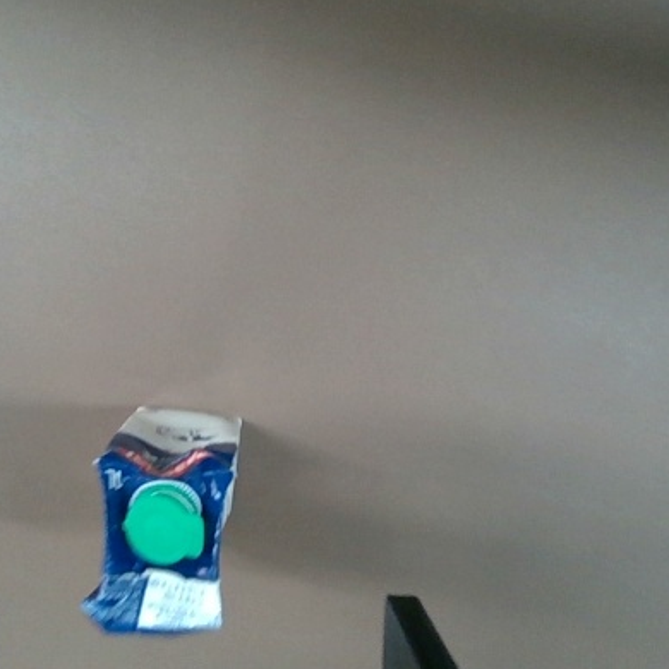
fingertips to the green cap along approach axis: 135 millimeters
the green cap offset left or right: 22 millimeters to the left
